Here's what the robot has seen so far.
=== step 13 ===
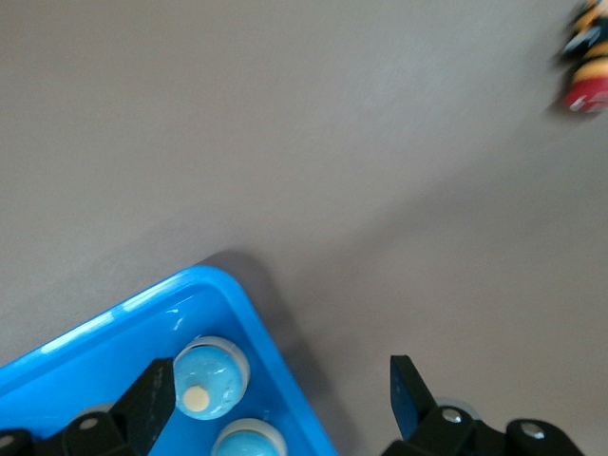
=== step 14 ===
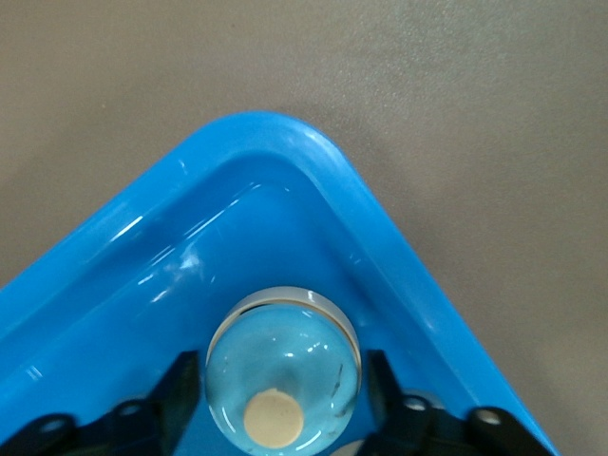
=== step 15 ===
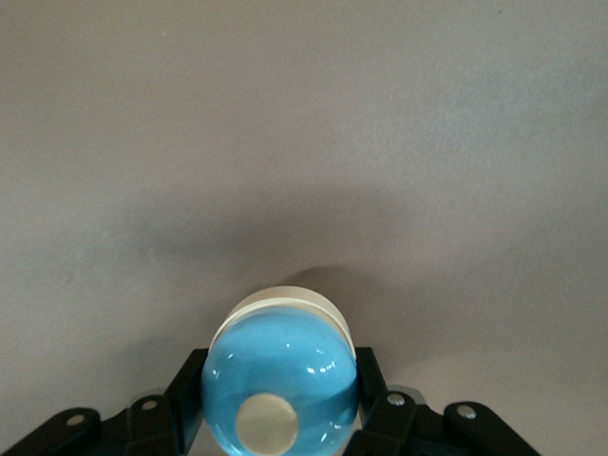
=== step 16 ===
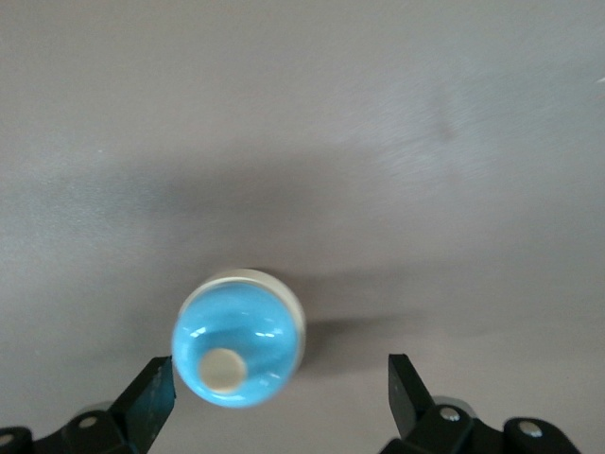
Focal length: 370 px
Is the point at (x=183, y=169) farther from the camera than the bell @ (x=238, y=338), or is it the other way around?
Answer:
point at (x=183, y=169)
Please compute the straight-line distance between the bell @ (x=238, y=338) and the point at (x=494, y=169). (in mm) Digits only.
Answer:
142
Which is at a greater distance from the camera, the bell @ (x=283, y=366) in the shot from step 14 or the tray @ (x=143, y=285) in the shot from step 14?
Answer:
tray
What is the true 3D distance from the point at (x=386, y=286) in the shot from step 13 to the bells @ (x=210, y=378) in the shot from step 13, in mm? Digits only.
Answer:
156
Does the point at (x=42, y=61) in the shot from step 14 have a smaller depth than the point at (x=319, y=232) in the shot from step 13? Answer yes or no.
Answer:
yes
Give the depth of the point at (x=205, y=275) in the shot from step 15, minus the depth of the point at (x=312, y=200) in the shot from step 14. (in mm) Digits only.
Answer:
43
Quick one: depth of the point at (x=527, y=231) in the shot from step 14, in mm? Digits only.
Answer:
153
